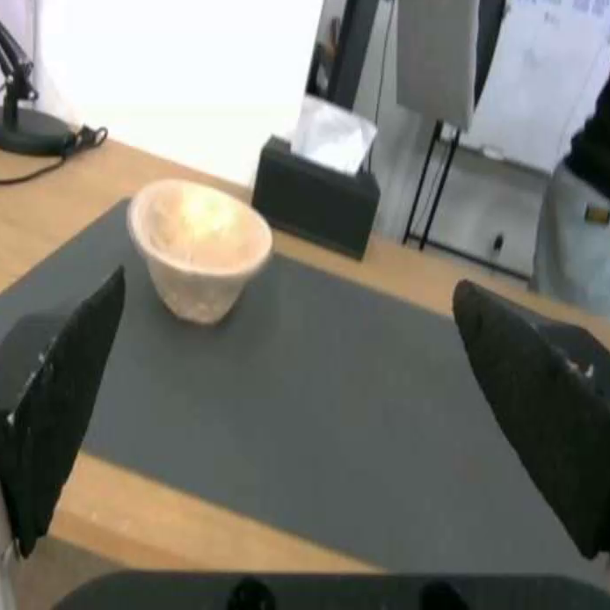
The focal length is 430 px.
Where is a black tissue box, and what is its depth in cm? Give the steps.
Pixel: (313, 202)
Edge pixels: (257, 175), (373, 220)
Apparent size = √((373 − 257)² + (220 − 175)²) = 124 px
Actual size ≈ 19.3 cm
Depth = focal length × actual size / apparent size = 430 × 19.3 / 124 = 66.9 cm
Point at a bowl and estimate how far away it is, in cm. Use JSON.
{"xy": [201, 242], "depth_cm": 50.9}
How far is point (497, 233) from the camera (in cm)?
276.7
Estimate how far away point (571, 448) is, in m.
0.09
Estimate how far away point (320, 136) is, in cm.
70.1
